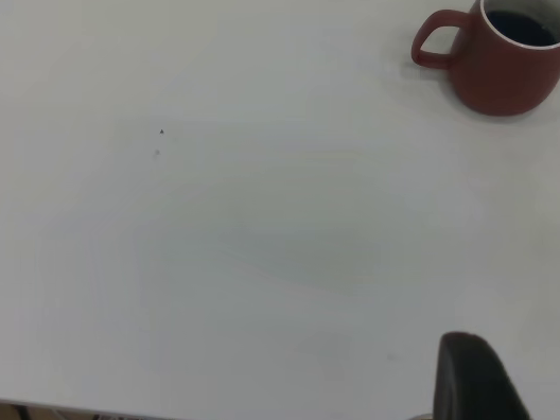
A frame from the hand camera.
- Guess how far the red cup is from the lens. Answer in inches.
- Roughly 20 inches from the viewpoint.
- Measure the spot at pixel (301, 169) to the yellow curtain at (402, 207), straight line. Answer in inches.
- The camera can't see the yellow curtain from here.
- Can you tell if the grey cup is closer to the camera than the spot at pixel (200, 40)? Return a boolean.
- This image doesn't seem to have a grey cup in it.
